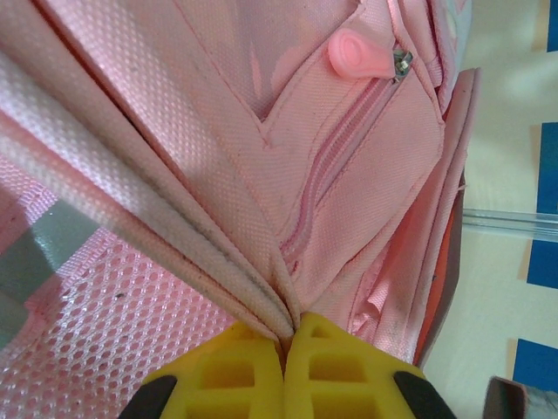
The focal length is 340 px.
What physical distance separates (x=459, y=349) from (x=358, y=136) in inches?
27.29

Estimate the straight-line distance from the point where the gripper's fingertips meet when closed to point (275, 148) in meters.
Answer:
0.051

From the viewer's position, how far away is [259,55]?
0.306 ft

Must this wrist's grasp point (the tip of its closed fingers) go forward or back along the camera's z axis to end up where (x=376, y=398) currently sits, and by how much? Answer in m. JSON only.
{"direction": "back", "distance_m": 0.036}

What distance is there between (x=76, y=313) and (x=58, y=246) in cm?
1.8

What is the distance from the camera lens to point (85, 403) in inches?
3.36

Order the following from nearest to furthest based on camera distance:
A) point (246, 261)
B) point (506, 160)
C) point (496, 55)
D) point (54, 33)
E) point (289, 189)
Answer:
point (54, 33) → point (246, 261) → point (289, 189) → point (496, 55) → point (506, 160)

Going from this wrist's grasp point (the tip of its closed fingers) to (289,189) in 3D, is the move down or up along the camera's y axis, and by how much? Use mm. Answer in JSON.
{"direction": "up", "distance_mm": 40}

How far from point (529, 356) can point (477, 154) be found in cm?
37.1

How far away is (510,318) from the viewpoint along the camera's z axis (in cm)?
64.9

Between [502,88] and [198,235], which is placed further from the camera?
[502,88]

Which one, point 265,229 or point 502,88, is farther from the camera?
point 502,88

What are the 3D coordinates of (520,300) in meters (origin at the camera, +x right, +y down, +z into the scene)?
(0.466, 0.181, 0.658)

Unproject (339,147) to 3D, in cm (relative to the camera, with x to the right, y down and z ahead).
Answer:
(2.0, -2.0, 11.6)

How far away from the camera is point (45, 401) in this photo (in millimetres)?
80

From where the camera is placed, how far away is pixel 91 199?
0.191ft

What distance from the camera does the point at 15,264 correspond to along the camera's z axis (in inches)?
2.89

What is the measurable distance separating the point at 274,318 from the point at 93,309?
0.045 metres

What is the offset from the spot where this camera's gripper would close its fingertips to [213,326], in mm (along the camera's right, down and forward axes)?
(-21, 0, 6)

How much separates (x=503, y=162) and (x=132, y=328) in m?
0.693

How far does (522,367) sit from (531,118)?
430 mm

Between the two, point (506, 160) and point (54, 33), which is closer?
point (54, 33)

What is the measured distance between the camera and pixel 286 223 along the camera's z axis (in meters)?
0.097

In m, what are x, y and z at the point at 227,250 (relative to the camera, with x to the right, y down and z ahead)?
(-0.011, 0.009, 0.072)

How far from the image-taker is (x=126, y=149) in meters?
0.060

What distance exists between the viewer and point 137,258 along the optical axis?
86 millimetres

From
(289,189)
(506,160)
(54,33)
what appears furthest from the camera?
(506,160)
